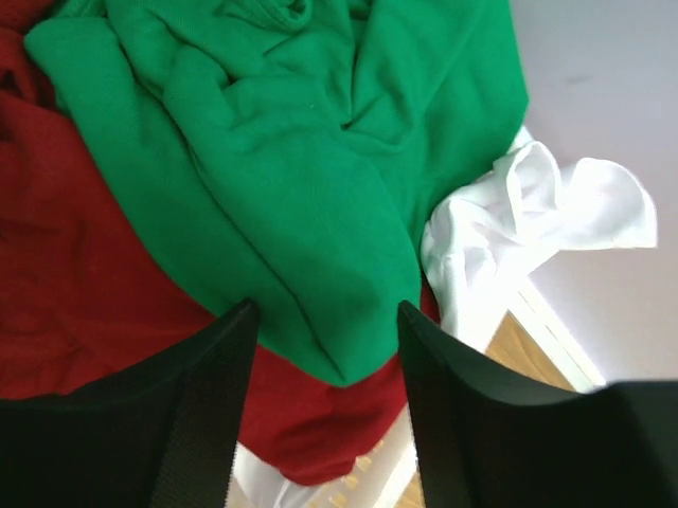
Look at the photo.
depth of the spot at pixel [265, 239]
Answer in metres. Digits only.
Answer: 0.136
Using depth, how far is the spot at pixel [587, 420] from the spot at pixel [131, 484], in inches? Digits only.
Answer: 2.6
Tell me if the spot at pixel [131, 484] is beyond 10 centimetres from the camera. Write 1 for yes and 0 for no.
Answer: 0
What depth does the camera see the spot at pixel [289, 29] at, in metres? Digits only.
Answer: 0.165
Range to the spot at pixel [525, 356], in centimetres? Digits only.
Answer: 38.2
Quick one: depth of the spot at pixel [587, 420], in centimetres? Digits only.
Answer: 4.0
